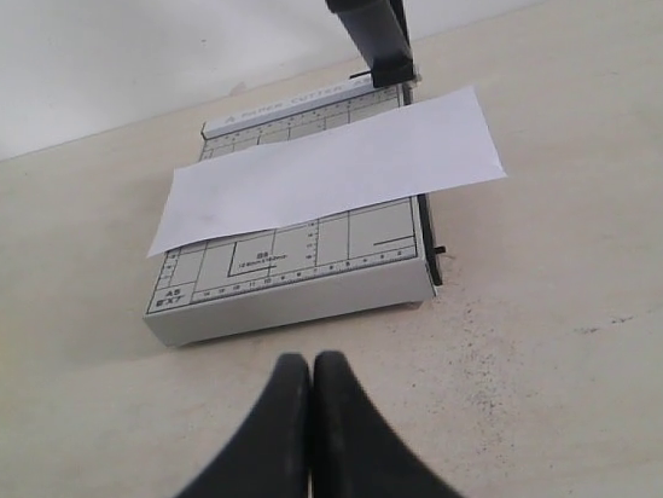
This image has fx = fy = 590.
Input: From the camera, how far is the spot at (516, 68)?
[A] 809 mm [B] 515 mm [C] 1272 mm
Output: B
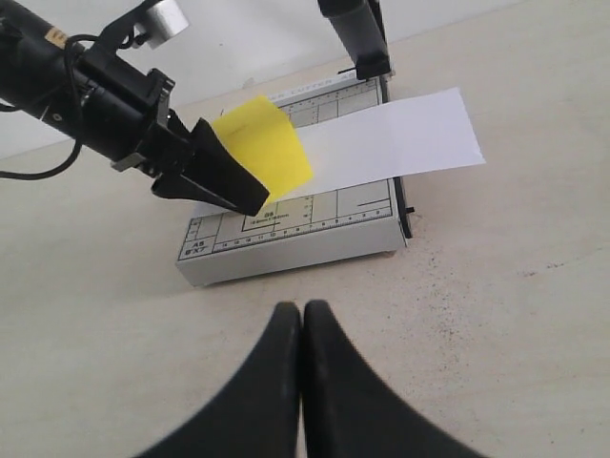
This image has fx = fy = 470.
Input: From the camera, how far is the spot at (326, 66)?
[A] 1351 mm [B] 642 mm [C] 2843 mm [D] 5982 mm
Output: B
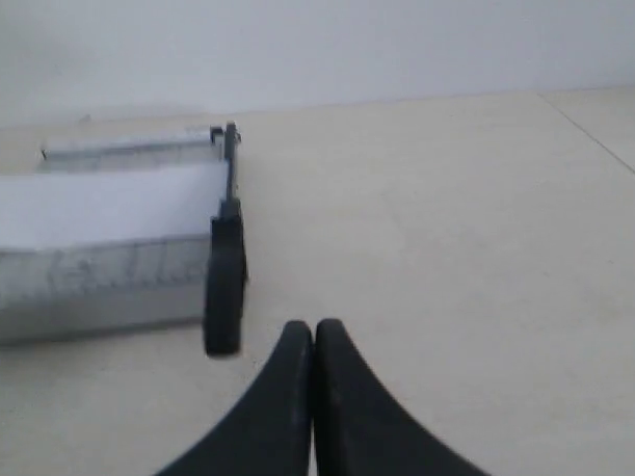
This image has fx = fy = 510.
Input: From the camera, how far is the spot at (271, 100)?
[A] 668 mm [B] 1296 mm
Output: A
